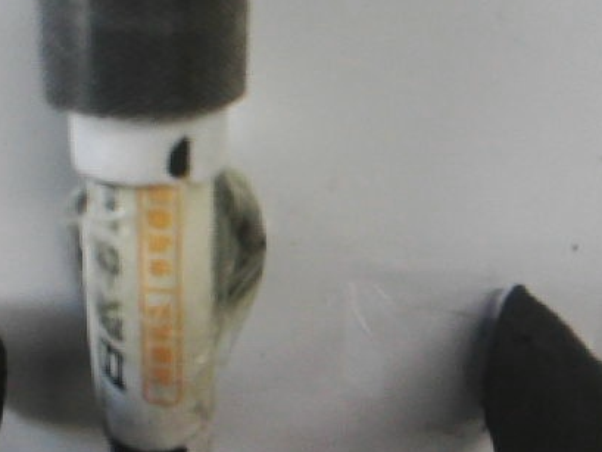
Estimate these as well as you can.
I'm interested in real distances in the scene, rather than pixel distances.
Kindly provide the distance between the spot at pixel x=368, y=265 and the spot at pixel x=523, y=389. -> About 27 mm
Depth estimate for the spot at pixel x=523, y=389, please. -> About 100 mm
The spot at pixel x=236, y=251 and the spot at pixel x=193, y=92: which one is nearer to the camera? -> The spot at pixel x=193, y=92
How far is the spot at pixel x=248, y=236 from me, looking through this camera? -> About 104 mm
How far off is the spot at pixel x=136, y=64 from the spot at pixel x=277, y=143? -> About 28 mm
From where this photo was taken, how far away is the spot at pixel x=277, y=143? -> About 102 mm
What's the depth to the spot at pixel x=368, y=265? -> About 110 mm
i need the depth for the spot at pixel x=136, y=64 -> About 79 mm
